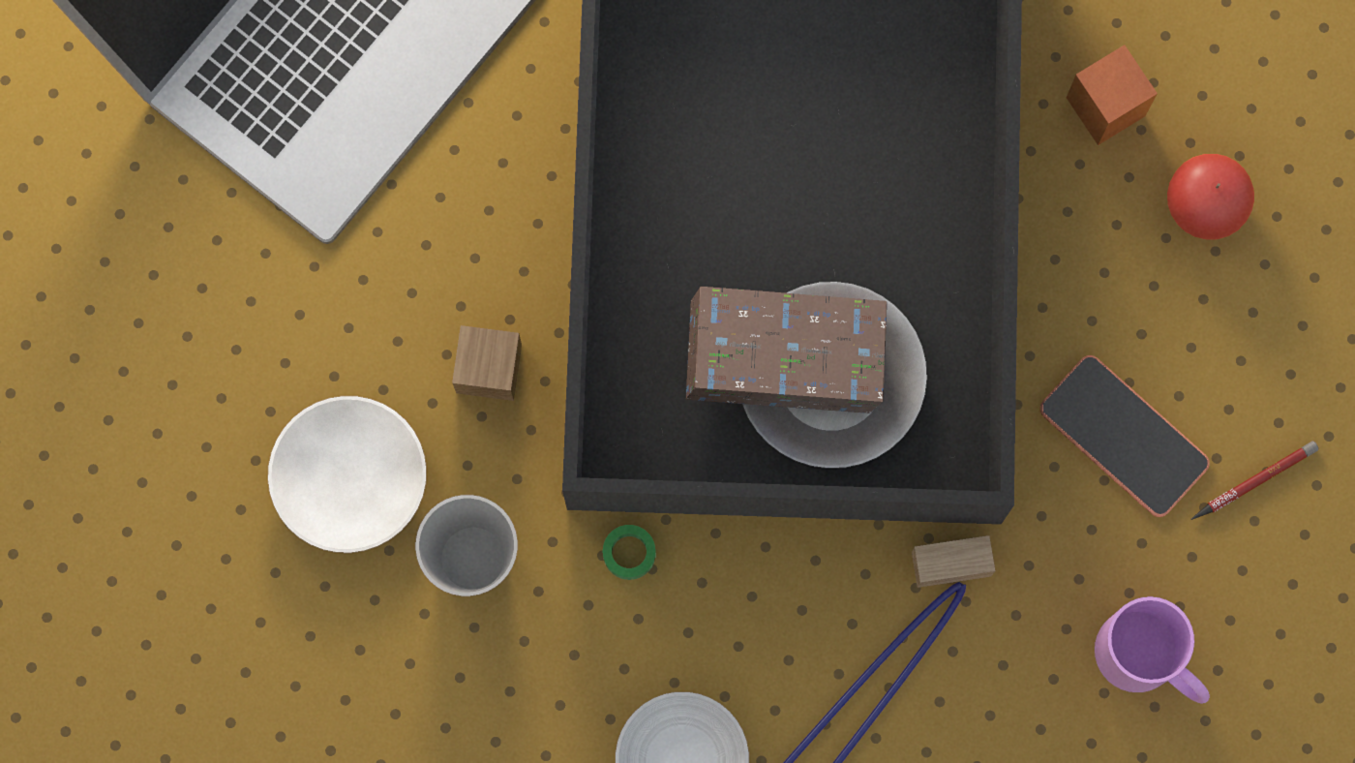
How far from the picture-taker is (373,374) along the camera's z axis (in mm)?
3053

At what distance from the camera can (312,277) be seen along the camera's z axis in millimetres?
3070

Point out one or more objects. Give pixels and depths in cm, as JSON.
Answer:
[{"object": "pen", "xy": [1258, 479], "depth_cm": 302.3}]

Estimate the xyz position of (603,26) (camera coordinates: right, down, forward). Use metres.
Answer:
(-0.070, -0.335, 3.110)

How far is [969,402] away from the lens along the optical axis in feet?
9.988

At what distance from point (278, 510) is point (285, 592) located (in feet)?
0.256

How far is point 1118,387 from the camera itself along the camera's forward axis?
3041mm

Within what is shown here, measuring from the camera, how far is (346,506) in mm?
3027

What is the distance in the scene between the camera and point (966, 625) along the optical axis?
3.010 metres

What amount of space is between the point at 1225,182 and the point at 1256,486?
11.06 inches

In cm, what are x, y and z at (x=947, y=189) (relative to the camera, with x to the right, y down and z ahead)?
(25.3, -18.0, 308.1)

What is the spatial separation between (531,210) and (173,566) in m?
0.468

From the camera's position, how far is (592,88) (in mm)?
2999

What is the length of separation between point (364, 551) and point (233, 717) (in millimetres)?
191

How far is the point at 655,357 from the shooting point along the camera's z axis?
305.3 cm
